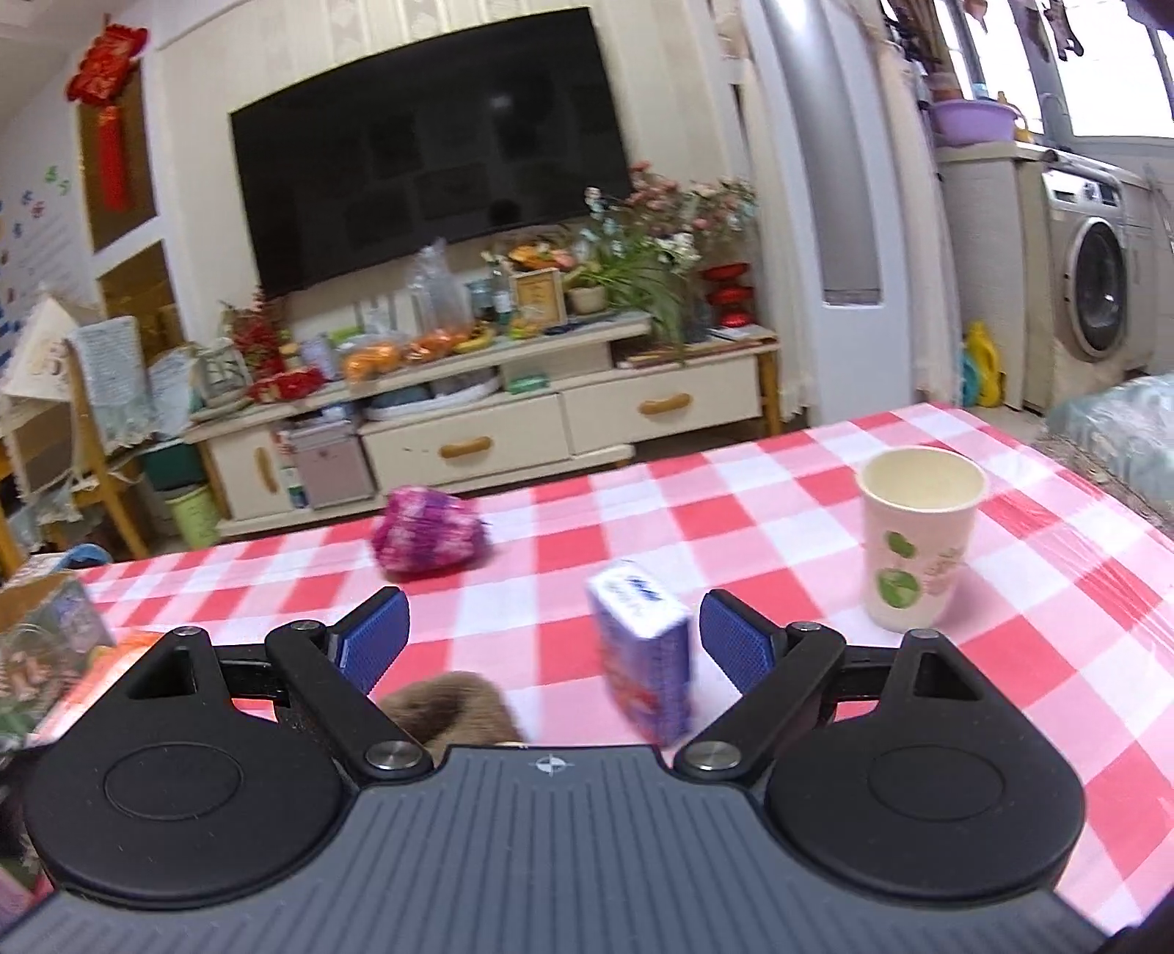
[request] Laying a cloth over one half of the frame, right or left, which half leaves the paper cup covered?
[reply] right
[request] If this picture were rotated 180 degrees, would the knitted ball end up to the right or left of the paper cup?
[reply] right
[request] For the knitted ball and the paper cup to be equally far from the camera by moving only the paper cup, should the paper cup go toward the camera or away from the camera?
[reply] away from the camera
